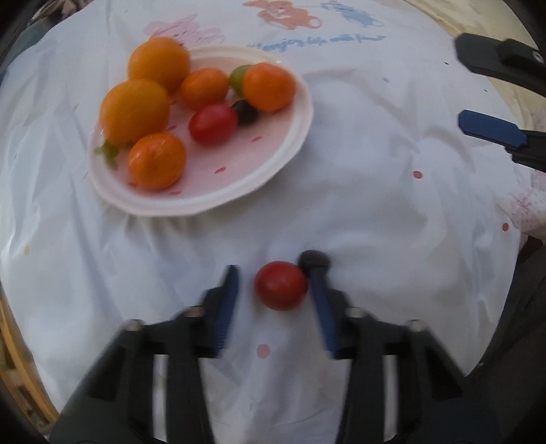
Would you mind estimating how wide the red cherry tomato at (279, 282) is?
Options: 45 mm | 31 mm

31 mm

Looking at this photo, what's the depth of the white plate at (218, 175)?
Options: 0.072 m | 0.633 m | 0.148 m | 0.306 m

0.148 m

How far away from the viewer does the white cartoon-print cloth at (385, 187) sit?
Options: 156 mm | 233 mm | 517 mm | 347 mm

156 mm

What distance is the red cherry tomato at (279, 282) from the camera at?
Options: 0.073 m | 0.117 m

0.117 m

